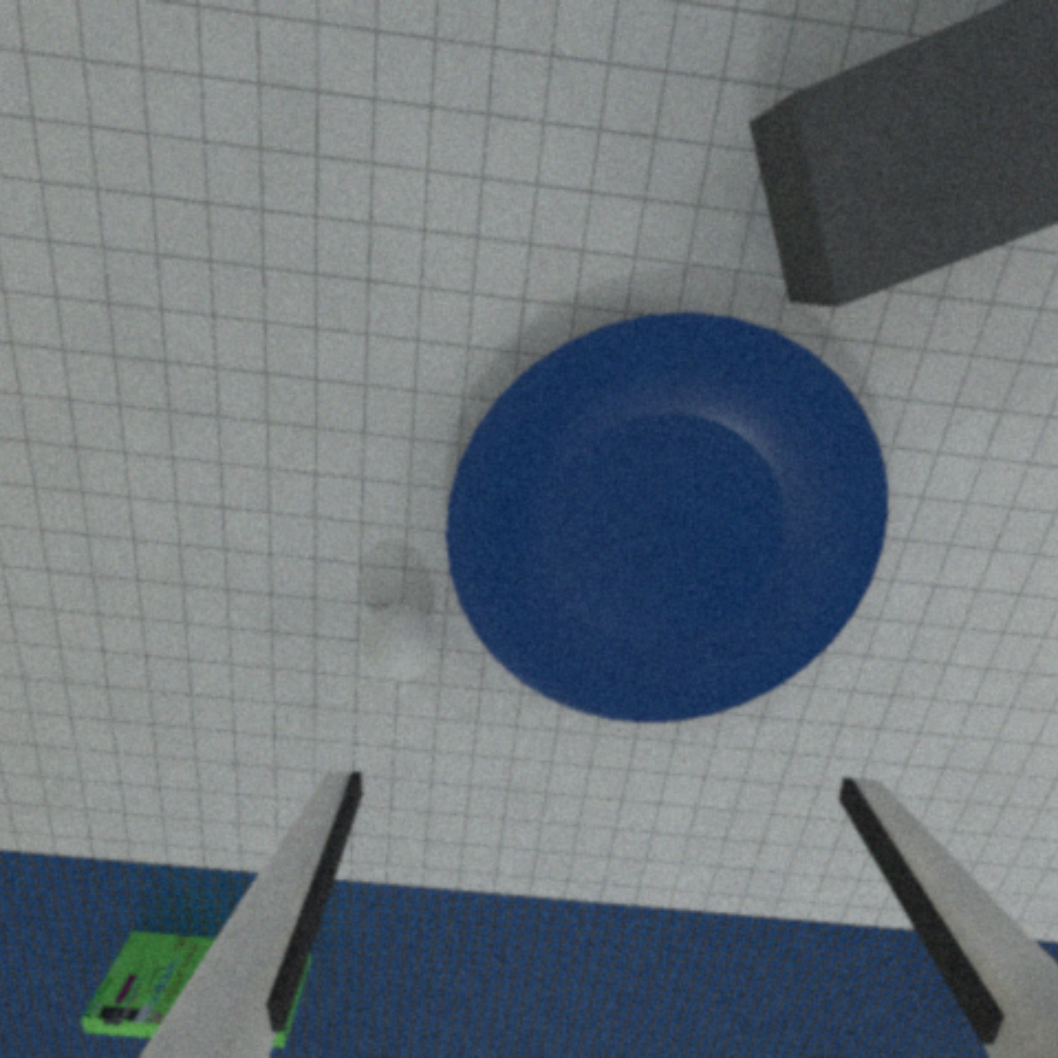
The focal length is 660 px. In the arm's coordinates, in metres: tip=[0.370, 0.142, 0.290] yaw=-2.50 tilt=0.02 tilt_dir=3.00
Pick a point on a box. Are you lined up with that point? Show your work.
Box: pixel (973, 139)
Spot straight below the gripper: (547, 434)
Error right in the picture: about 0.153 m
Error up in the picture: about 0.119 m
Picture right, in the arm's axes = (cos(yaw), sin(yaw)) = (cos(-2.50), sin(-2.50)) = (-0.801, -0.598)
Picture up, in the arm's axes = (-sin(yaw), cos(yaw)) = (0.598, -0.801)
Move = error right * picture right + error up * picture up = 0.153 * (-0.801, -0.598) + 0.119 * (0.598, -0.801) = (-0.051, -0.187) m
Target = tip + move = (0.370, 0.142) + (-0.051, -0.187) = (0.319, -0.045) m
Length of the move = sqrt((-0.051)^2 + (-0.187)^2) = 0.194 m
Lined up (within 0.02 m)? 0.194 >= 0.02, so no
